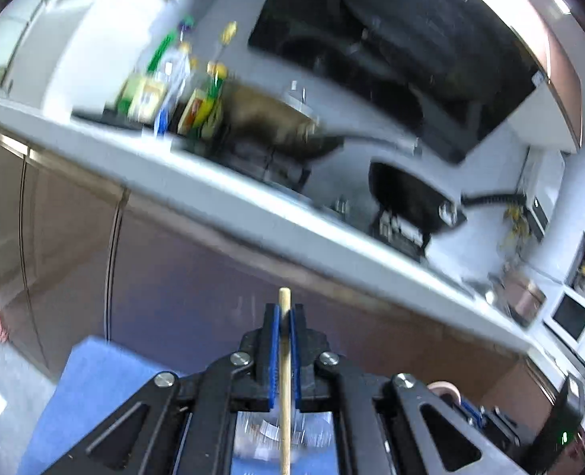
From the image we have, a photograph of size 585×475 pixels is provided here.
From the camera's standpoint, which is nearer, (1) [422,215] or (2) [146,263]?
(2) [146,263]

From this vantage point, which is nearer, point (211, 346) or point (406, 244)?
point (211, 346)

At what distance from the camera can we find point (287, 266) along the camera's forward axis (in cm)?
29.2

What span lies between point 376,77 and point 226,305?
75.3 centimetres

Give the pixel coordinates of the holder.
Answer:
(280, 432)

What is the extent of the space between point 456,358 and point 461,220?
321 mm

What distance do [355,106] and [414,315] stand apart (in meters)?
0.69

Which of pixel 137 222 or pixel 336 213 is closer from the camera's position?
pixel 137 222

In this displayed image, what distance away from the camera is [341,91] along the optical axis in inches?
28.03

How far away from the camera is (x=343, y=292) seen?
1.021ft

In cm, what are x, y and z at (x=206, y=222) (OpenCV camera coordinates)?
(-9.7, -1.8, 26.6)

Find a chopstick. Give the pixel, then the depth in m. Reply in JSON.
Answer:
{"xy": [284, 396], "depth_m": 0.113}

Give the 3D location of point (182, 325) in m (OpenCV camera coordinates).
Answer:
(-0.161, 0.129, 0.317)

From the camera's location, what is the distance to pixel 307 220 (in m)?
0.28

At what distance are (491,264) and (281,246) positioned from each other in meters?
1.32

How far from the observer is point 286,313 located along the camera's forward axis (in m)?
0.12

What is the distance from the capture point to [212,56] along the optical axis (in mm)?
465

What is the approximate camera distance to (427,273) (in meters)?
0.39

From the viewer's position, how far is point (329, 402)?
6.5 cm
